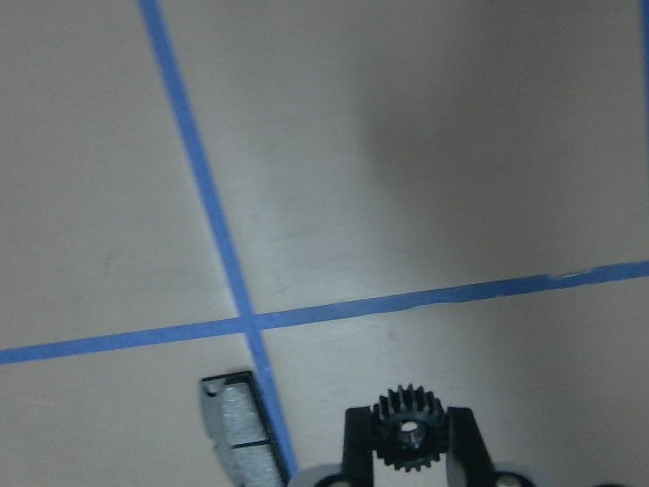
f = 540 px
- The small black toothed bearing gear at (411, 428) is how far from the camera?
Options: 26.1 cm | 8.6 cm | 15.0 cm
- 15.0 cm
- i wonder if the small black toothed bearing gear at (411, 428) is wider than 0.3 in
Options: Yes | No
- Yes
